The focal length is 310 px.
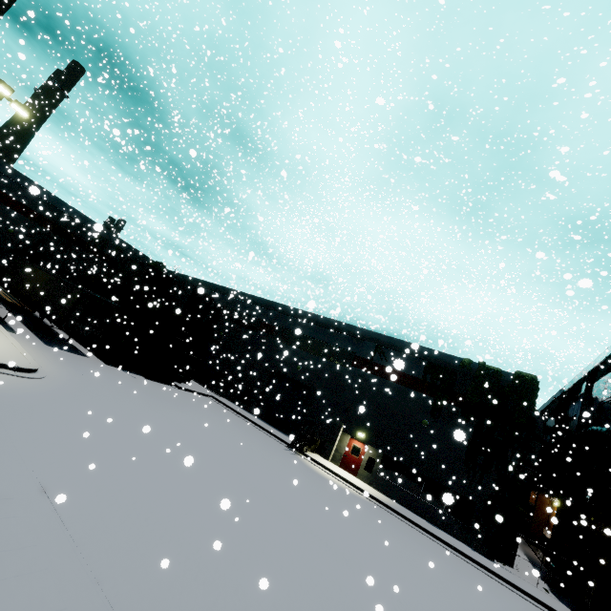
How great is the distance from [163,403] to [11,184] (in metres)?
28.9

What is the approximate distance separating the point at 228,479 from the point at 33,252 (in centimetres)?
3494

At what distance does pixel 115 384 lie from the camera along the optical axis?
17531 millimetres

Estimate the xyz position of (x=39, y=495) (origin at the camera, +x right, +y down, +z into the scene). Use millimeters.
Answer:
(-5603, 3993, 6438)

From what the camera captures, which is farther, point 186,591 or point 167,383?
point 167,383

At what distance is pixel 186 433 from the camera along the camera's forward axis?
14.9m

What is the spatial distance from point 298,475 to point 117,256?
84.7ft

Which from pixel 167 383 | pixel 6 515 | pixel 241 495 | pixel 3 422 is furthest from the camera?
pixel 167 383

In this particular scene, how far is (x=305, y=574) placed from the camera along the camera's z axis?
321 inches

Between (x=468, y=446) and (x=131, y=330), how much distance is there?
25266mm

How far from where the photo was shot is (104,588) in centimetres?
507

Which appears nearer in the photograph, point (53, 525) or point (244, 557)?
point (53, 525)

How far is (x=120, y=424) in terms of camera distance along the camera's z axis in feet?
40.0

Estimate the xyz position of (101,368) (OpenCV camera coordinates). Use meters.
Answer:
(-13.03, 4.06, 19.53)

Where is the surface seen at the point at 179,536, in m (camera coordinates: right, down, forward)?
(-3.00, 5.47, 7.24)

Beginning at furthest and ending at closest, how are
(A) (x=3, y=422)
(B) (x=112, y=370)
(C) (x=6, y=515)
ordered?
(B) (x=112, y=370) → (A) (x=3, y=422) → (C) (x=6, y=515)

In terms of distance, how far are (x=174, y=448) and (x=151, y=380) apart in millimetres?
12697

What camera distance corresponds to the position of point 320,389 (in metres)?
26.3

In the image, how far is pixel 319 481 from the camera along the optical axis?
17.7 m

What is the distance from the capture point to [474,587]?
12.9 m

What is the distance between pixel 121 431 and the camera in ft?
37.8

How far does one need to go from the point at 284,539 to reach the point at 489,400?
1739 centimetres

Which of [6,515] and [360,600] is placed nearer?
[6,515]
